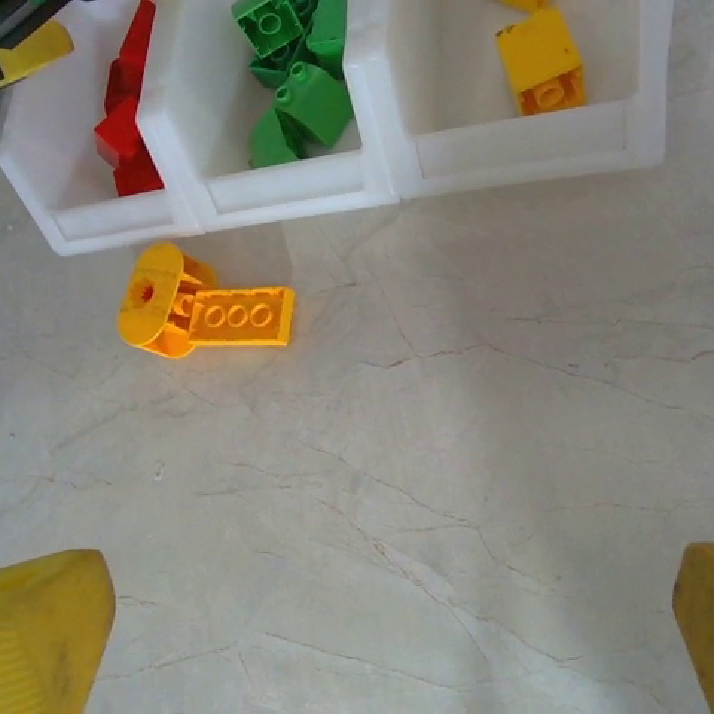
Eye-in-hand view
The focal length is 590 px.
Which side of the orange lego at column 542, row 63 would you tap to send it away from the middle of the picture, right or left? Left.
From the camera's view, the green legos is on which side of the orange lego at column 542, row 63: right or left? Left.
If every pixel's x were replaced by width minus x, which side would the containers at column 509, row 149 land on, left or right? Left.
